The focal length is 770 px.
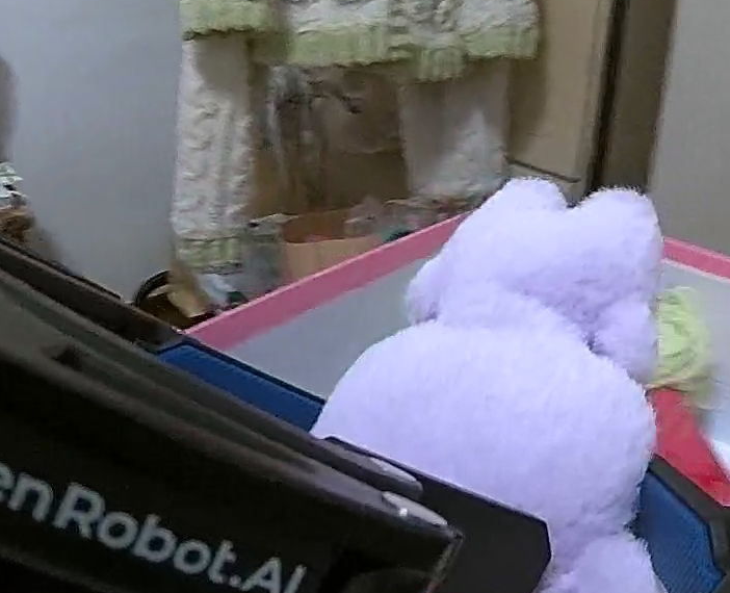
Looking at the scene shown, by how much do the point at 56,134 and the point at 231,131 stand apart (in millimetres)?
602

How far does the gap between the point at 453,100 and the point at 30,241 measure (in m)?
0.90

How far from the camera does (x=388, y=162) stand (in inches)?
58.14

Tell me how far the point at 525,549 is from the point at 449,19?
1.09 metres

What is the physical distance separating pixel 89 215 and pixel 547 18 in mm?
999

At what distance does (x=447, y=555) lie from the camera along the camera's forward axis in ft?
0.23

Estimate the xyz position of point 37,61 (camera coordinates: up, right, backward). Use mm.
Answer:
(447, -642, -1362)

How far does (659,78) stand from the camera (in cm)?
113.2

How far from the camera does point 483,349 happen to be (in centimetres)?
14.6

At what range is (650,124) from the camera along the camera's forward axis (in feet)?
3.81

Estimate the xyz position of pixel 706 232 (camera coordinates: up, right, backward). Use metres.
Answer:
(0.090, 0.472, -1.002)

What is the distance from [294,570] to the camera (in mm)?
64

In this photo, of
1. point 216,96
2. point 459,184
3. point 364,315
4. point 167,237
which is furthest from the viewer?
point 167,237

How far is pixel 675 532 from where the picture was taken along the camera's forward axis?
0.386ft

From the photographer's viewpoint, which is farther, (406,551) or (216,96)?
(216,96)

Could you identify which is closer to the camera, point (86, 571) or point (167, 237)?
point (86, 571)

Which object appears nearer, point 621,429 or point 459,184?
point 621,429

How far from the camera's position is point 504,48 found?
110.0cm

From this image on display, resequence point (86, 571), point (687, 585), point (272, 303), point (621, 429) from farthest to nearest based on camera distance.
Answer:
1. point (272, 303)
2. point (621, 429)
3. point (687, 585)
4. point (86, 571)

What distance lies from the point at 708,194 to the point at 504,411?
3.185ft

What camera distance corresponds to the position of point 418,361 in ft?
0.49

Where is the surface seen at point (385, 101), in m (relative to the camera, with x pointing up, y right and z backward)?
(0.360, 0.034, -1.407)

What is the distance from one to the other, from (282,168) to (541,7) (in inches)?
25.28
